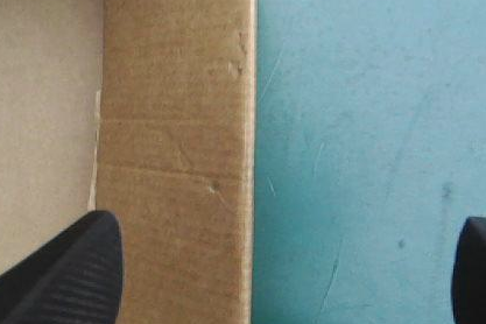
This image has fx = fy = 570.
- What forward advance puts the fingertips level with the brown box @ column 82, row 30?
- 19.7 centimeters.
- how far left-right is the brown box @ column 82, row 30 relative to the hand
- Left 10.8 centimeters.
